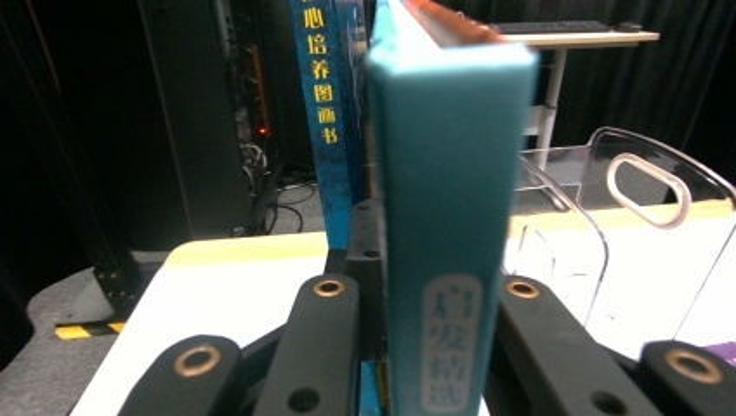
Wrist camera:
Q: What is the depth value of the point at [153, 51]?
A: around 1029 mm
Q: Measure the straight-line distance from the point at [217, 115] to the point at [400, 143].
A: around 1453 mm
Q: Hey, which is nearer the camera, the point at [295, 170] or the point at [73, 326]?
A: the point at [73, 326]
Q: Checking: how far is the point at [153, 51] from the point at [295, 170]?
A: around 1110 mm
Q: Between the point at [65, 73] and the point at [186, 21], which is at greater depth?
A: the point at [186, 21]
